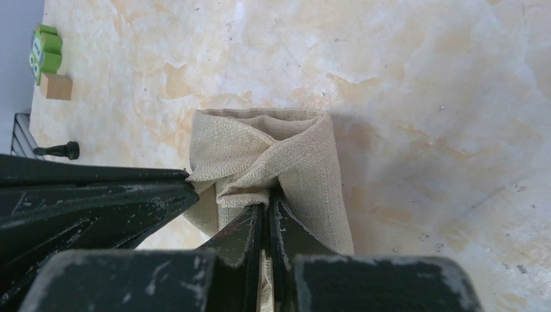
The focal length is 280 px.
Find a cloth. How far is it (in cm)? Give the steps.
Position in the image: (258, 147)
Edges: (191, 170), (340, 183)
Size in pixels = √((340 - 191)² + (183 - 170)²) = 150 px
Real size ≈ 6.6 cm
Depth = focal length · real size / size in pixels = 280 · 6.6 / 150 = 12.3 cm
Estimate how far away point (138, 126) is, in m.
0.264
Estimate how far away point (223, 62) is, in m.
0.195
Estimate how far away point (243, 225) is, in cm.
9.5
